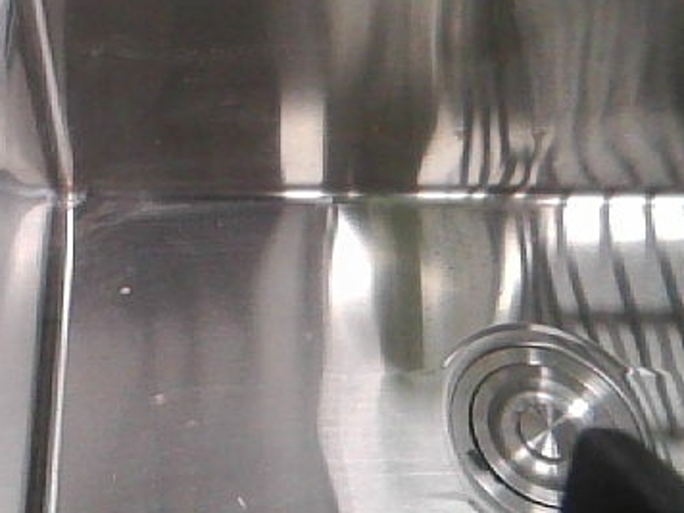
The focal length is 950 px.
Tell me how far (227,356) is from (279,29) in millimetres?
195

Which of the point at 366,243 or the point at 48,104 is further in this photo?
the point at 366,243

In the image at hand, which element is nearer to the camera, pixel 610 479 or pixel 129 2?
pixel 610 479

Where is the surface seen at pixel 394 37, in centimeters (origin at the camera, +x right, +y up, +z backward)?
(2.7, 11.5, -49.6)

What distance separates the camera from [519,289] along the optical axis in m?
0.63

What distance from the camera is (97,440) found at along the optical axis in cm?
48.7

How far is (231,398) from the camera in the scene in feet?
1.78

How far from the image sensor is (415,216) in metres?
0.64

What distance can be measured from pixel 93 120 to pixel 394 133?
18.6cm

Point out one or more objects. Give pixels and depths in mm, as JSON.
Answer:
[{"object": "drain", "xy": [529, 431], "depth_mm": 595}]

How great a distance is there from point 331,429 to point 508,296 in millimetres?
151

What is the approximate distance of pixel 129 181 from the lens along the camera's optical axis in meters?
0.59

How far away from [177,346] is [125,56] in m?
0.17

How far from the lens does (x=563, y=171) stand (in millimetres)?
642

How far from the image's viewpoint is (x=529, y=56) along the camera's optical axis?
528mm

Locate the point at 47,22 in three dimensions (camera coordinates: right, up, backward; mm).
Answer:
(-143, 114, -443)

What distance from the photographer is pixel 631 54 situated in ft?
1.75

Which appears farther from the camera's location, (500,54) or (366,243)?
(366,243)
